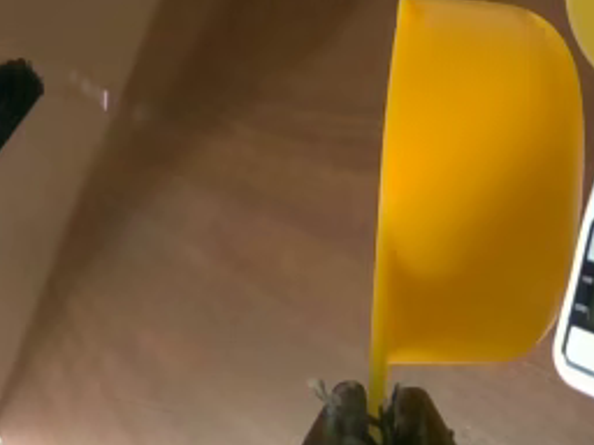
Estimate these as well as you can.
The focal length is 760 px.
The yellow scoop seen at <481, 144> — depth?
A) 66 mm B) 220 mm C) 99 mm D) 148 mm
C
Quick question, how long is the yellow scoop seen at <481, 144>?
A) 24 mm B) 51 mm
B
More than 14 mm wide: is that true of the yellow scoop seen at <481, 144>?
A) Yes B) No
A
